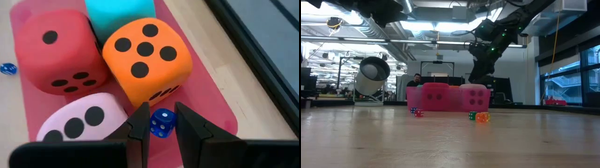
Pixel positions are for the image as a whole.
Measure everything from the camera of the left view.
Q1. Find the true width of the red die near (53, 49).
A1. 8.2 cm

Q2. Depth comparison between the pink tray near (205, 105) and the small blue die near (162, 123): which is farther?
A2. the pink tray

